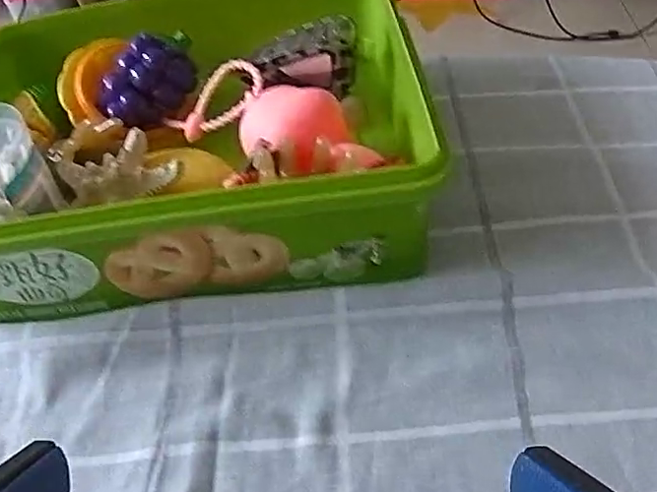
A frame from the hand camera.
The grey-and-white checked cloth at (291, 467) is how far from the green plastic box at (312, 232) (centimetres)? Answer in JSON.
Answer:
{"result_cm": 9.4}
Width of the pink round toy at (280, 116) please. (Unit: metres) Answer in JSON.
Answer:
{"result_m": 0.052}
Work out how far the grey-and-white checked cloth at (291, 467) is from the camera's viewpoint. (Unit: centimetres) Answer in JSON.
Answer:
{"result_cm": 27.0}
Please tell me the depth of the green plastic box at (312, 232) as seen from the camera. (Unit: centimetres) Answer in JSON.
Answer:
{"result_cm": 29.8}
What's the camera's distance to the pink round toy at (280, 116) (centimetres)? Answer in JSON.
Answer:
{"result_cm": 33.5}
